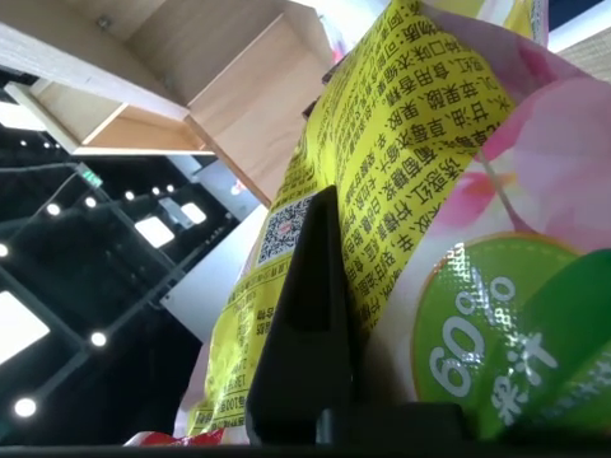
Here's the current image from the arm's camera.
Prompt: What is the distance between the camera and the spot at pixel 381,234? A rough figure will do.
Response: 3 inches.

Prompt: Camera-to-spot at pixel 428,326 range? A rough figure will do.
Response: 3 inches.

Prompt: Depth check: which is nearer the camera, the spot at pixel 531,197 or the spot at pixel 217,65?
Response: The spot at pixel 531,197.

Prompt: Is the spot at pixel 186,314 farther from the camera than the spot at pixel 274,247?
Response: Yes.

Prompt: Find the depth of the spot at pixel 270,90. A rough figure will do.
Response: 29 inches.

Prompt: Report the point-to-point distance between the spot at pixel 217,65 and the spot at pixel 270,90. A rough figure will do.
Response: 4 inches.

